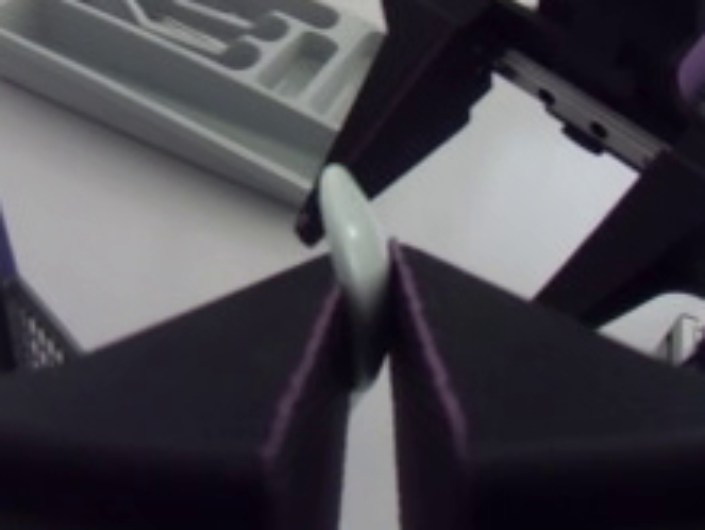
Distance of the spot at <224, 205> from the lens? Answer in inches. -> Around 21.1 in.
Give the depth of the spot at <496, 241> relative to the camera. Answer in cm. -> Roughly 58.1 cm from the viewpoint.
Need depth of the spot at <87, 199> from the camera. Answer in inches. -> Its depth is about 19.9 in.
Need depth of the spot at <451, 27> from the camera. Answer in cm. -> That's 20.0 cm.
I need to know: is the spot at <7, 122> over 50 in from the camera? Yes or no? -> No.
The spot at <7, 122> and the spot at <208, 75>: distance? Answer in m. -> Around 0.176 m, point to point.
